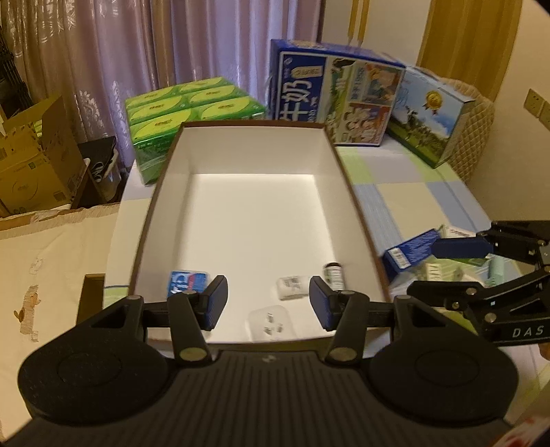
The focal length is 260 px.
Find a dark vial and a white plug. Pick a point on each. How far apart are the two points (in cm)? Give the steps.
Dark vial: at (333, 275), depth ≈ 33.7 cm
White plug: at (272, 323), depth ≈ 28.4 cm
Offset across the image ≈ 9.6 cm
Depth offset = 33.7 - 28.4 = 5.3 cm
Straight-line distance = √(offset across the image² + depth offset²) = √(9.6² + 5.3²) = 11.0 cm
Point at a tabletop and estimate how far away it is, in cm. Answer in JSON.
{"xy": [423, 193], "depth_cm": 50.1}
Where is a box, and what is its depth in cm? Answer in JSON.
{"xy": [342, 200], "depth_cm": 34.2}
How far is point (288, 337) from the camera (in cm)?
27.6
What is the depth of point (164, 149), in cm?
42.2
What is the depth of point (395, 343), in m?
0.060
